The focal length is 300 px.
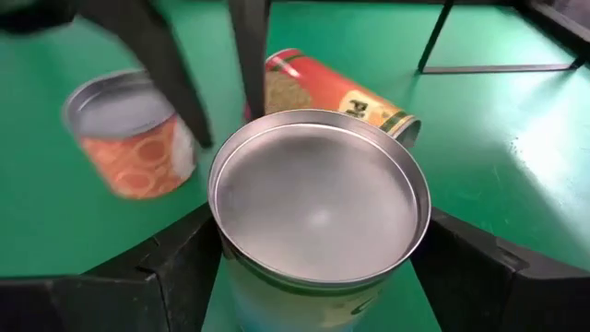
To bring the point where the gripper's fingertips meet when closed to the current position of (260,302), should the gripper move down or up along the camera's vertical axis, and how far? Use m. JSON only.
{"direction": "down", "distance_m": 0.021}

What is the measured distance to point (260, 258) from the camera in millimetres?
75

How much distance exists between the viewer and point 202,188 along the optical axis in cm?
21.0

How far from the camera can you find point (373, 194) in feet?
0.301

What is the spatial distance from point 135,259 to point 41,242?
6.41 inches

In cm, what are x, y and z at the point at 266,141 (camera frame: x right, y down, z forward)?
(-0.9, -0.9, 10.6)

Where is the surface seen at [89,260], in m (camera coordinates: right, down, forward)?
(-0.117, 0.053, 0.171)

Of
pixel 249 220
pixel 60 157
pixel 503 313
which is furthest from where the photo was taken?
pixel 60 157

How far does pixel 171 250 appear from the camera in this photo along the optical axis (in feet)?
0.223

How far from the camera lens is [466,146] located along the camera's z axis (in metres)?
0.265

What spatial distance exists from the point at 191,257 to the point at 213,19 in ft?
1.305

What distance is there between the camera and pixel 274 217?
85 mm

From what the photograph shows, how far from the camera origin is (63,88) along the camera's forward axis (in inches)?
10.91

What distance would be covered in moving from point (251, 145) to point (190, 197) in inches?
4.63

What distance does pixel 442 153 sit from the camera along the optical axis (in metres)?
0.255

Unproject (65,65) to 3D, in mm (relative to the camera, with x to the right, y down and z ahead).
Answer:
(-232, -103, 302)

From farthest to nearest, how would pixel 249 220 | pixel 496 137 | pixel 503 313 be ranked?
pixel 496 137 → pixel 249 220 → pixel 503 313

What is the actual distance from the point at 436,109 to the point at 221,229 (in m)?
0.283

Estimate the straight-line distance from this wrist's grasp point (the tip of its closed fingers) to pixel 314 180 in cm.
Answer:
2.1

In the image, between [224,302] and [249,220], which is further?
[224,302]

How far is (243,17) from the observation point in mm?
112

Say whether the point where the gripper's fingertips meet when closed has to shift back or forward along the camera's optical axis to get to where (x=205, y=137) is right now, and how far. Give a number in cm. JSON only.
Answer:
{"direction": "forward", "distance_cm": 2.2}

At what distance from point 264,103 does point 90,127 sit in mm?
105

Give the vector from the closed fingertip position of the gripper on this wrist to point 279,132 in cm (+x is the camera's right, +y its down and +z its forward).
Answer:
(-1.6, -3.1, 0.0)

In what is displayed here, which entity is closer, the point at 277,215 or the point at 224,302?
the point at 277,215

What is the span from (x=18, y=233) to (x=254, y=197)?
0.180 meters

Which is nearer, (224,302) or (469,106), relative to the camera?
(224,302)
